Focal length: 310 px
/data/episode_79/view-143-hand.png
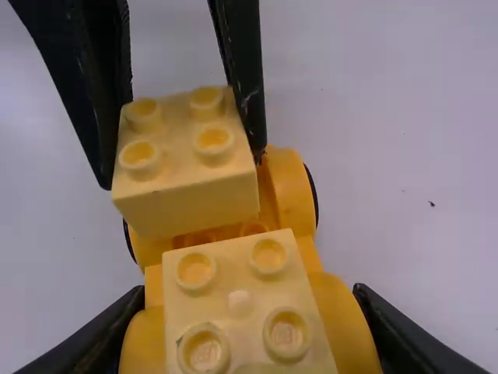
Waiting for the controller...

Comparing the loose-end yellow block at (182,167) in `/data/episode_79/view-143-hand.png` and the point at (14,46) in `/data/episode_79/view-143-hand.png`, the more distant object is the point at (14,46) in `/data/episode_79/view-143-hand.png`.
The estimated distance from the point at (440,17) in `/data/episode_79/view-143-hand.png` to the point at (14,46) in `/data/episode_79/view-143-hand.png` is 11 inches.
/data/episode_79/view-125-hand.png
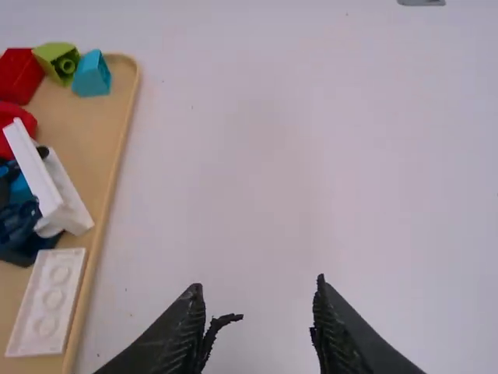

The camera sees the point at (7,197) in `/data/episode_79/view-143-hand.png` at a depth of 5 inches.
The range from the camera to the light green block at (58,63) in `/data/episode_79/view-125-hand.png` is 12 inches.
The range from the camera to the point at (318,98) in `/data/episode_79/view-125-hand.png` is 12 inches.
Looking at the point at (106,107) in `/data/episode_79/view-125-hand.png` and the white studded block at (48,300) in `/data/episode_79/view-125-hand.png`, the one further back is the point at (106,107) in `/data/episode_79/view-125-hand.png`.
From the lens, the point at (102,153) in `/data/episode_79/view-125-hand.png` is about 11 inches away.
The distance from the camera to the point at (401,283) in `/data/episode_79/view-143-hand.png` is 4 inches.
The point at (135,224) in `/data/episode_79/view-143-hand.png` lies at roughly 3 inches from the camera.
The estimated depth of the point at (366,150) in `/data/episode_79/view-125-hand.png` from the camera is 11 inches.
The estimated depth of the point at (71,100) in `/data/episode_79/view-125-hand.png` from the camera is 12 inches.
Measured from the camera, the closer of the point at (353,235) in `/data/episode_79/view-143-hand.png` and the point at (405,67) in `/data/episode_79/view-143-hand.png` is the point at (353,235) in `/data/episode_79/view-143-hand.png`.
